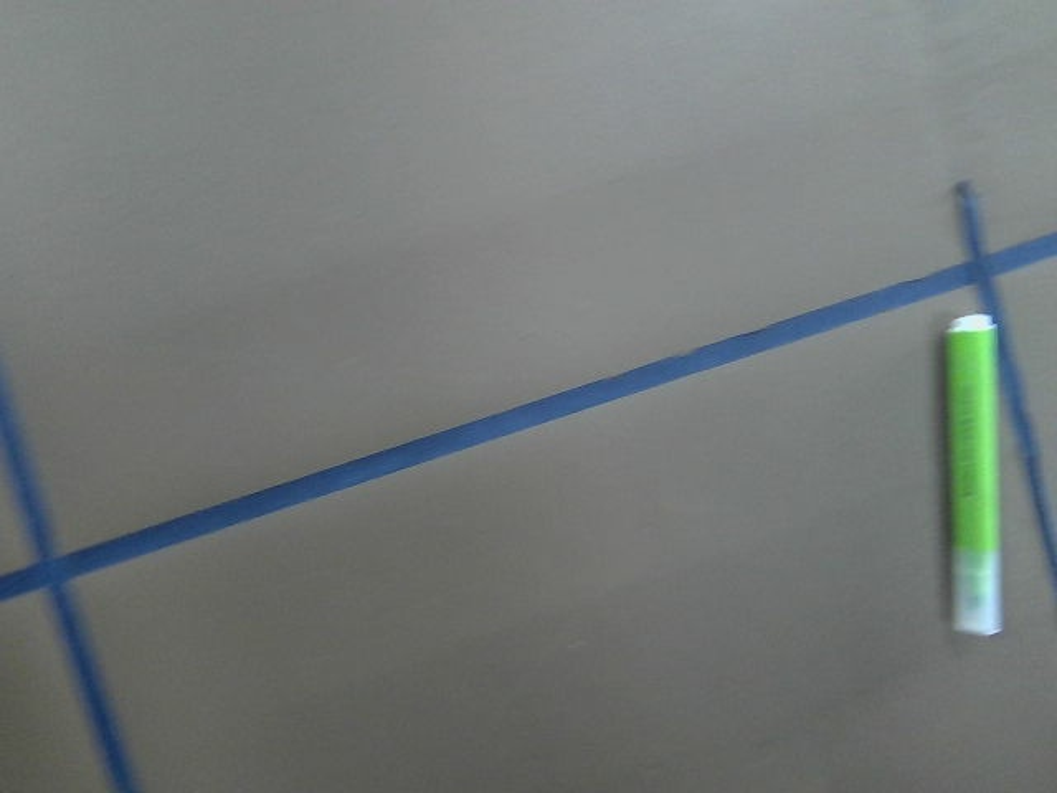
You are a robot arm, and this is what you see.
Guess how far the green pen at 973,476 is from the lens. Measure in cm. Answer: Approximately 33.2 centimeters.
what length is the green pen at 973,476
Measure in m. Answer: Approximately 0.140 meters.
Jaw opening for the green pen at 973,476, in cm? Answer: Approximately 2.2 centimeters.
